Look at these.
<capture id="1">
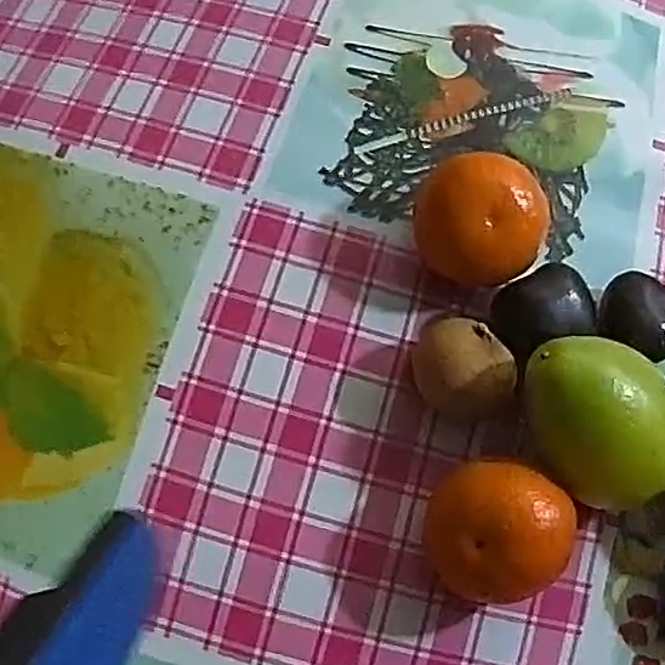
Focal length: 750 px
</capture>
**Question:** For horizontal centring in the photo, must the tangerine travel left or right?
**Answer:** left

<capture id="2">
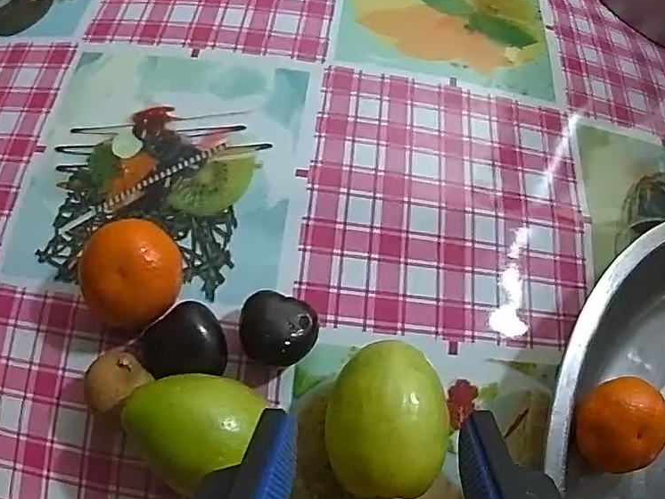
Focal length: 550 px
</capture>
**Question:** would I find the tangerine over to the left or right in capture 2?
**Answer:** right

